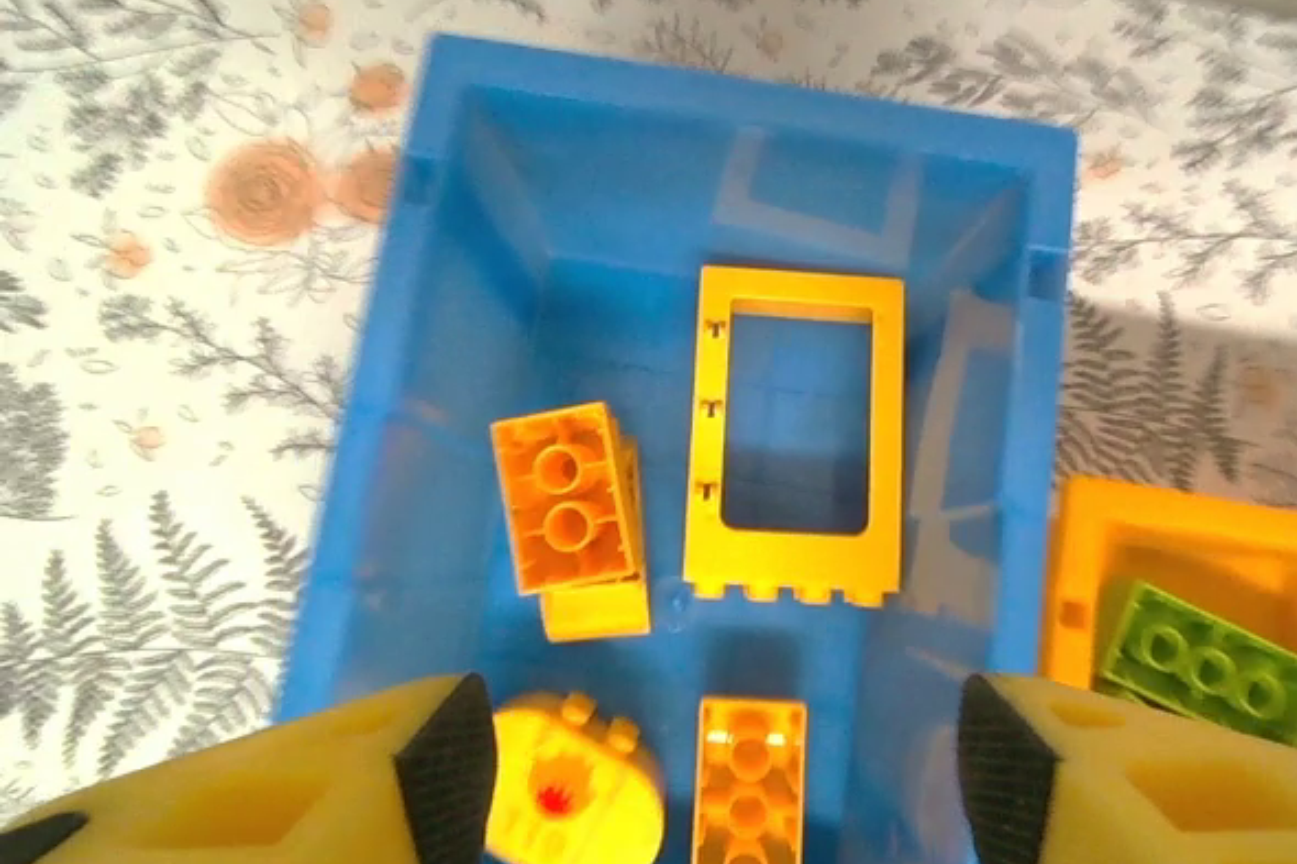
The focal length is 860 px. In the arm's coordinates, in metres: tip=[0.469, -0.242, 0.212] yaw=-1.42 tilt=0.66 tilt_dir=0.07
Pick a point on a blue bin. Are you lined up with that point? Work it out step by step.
Blue bin: at (374, 423)
Spot straight below the gripper: (685, 624)
Gap right in the picture ≈ -0.069 m
Gap up in the picture ≈ 0.048 m
Picture right, in the arm's axes = (cos(yaw), sin(yaw)) = (cos(-1.42), sin(-1.42)) = (0.150, -0.989)
Picture up, in the arm's axes = (-sin(yaw), cos(yaw)) = (0.989, 0.150)
Move = gap right * picture right + gap up * picture up = -0.069 * (0.150, -0.989) + 0.048 * (0.989, 0.150) = (0.037, 0.075) m
Target = tip + move = (0.469, -0.242) + (0.037, 0.075) = (0.506, -0.167) m
Distance to move = sqrt(0.037^2 + 0.075^2) = 0.084 m
Lined up (within 0.02 m)? 0.084 >= 0.02, so no
